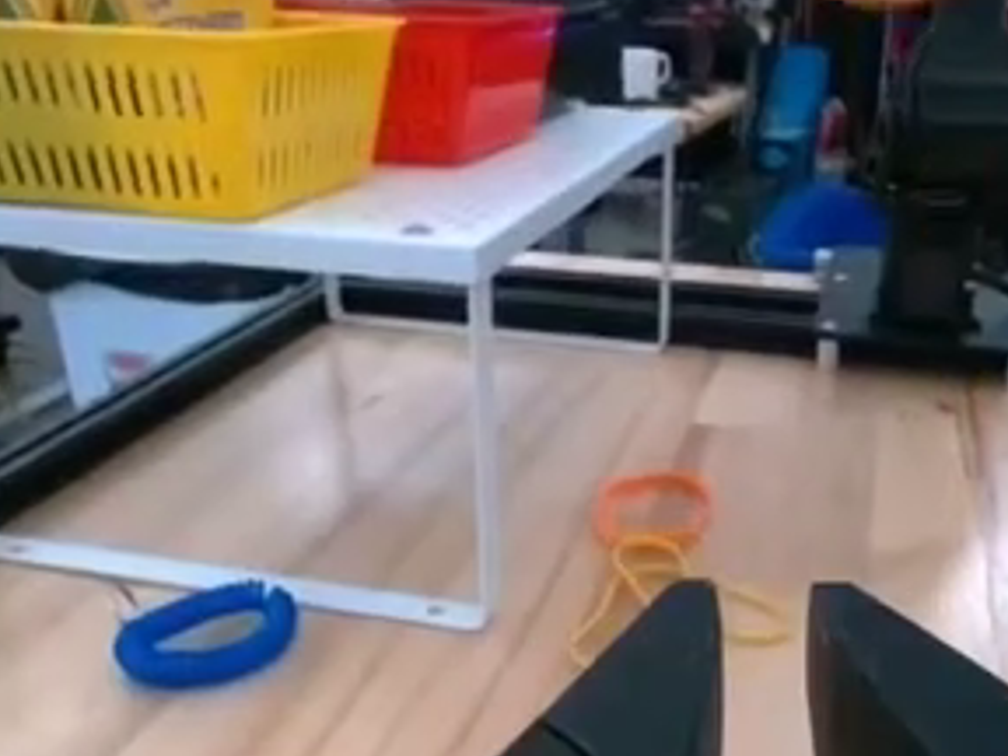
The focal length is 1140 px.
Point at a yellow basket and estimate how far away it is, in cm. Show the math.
Location: (201, 124)
Edges: (105, 207), (106, 29)
Span in the image = sqrt((106 - 105)^2 + (207 - 29)^2) = 178 px
Actual span: about 5.5 cm
Depth = focal length * actual span / span in the image = 1140 * 5.5 / 178 = 35.2 cm
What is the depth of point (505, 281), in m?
0.72
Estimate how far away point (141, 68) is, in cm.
32.4
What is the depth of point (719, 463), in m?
0.53
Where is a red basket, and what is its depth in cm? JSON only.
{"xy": [470, 61], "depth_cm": 43.1}
